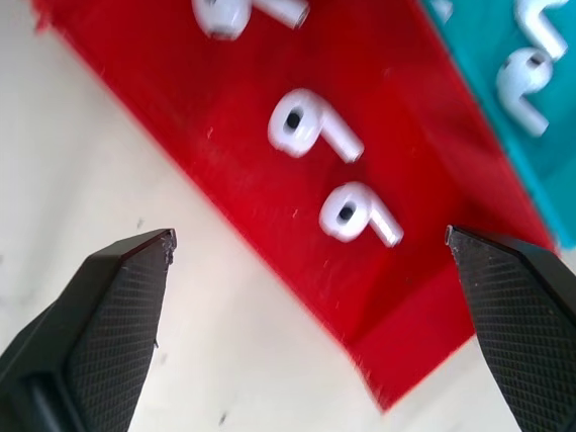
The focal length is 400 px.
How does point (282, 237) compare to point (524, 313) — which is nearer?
point (524, 313)

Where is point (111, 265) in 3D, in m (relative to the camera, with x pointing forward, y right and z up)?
(0.073, -0.032, -0.009)

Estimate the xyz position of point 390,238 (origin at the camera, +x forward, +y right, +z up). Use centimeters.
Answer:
(14.9, 3.8, -0.8)

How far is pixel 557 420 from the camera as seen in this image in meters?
0.07

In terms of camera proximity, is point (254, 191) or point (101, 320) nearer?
point (101, 320)

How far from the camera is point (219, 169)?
13.3 centimetres

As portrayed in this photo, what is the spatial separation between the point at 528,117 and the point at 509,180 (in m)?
0.04

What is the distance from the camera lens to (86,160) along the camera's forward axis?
0.412 feet

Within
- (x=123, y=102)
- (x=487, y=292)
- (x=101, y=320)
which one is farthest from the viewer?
(x=123, y=102)

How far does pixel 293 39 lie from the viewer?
5.08 inches

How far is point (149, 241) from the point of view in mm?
89

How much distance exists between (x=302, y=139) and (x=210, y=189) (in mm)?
36

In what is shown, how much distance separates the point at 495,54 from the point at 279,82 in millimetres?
81

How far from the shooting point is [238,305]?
0.15 meters

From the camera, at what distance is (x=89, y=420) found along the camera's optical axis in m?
0.06

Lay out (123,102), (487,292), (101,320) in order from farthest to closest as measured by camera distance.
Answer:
(123,102) > (487,292) > (101,320)

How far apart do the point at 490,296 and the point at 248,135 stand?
87mm

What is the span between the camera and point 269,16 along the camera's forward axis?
124mm

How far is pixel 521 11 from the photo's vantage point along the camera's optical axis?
139 millimetres

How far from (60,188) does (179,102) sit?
0.05 m

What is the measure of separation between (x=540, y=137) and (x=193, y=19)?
0.13m

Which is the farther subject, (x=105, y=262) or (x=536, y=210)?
(x=536, y=210)

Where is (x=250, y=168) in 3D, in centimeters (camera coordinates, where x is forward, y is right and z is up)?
(13.6, -1.3, 1.6)
